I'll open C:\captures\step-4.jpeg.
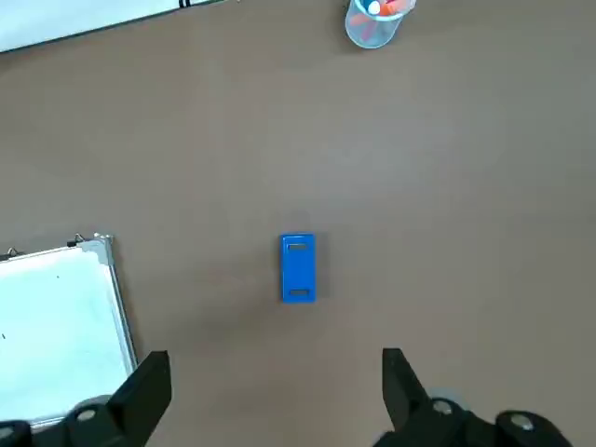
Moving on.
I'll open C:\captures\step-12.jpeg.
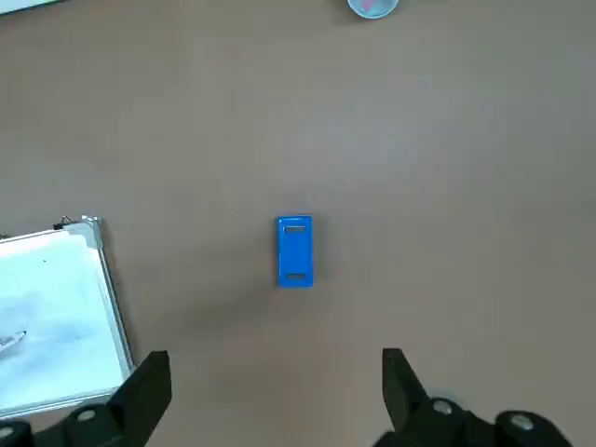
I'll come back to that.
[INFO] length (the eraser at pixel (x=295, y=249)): 0.108m
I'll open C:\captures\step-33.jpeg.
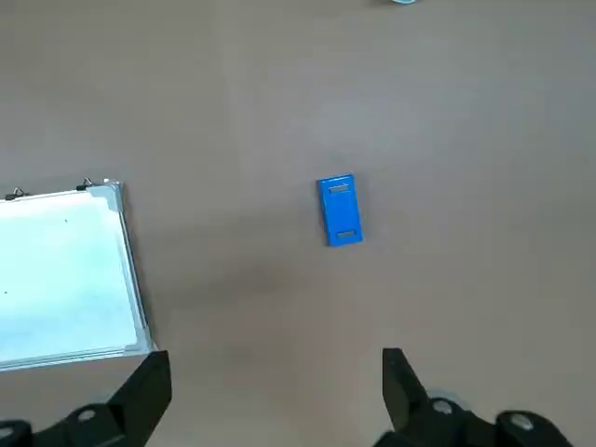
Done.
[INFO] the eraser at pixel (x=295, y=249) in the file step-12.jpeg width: 0.054m
